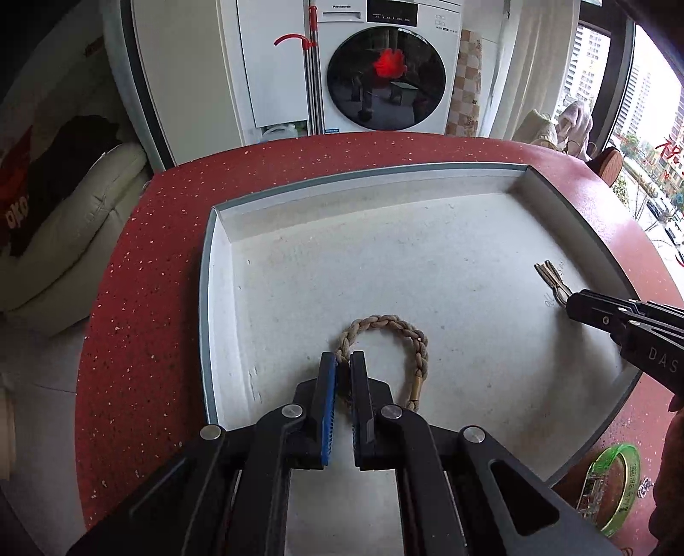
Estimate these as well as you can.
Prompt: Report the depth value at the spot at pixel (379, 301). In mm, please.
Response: 153 millimeters

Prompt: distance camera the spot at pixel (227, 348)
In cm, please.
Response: 12.6 centimeters

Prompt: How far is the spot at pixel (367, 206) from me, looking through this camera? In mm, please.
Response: 194 millimeters

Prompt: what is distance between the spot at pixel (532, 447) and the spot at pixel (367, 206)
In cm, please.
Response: 19.9 centimeters

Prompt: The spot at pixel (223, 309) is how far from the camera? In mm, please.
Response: 137 millimeters

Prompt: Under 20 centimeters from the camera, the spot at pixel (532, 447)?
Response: Yes

